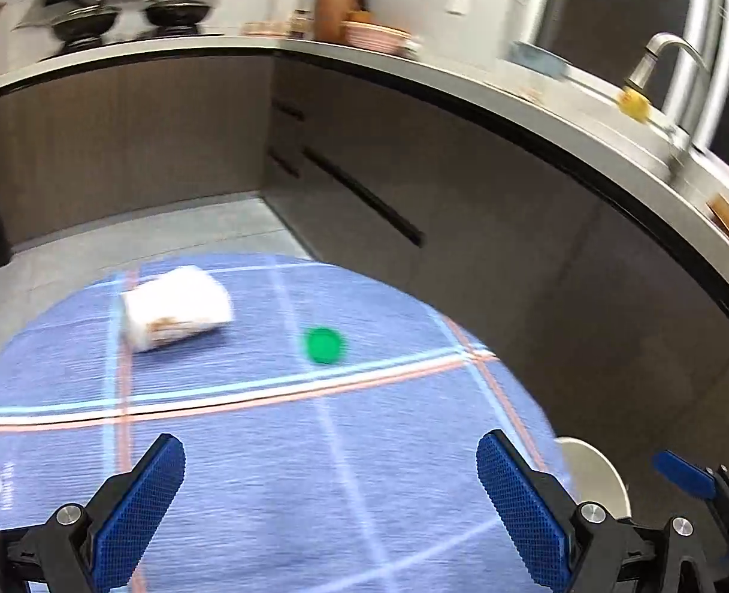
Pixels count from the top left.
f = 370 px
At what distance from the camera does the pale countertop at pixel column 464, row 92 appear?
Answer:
Approximately 26.4 inches.
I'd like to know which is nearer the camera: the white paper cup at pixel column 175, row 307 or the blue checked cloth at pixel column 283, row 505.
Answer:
The blue checked cloth.
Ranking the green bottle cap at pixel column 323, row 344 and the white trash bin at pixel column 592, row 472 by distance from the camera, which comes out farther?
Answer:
Looks like the white trash bin.
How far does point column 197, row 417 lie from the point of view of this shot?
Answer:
Roughly 9.5 inches from the viewpoint.
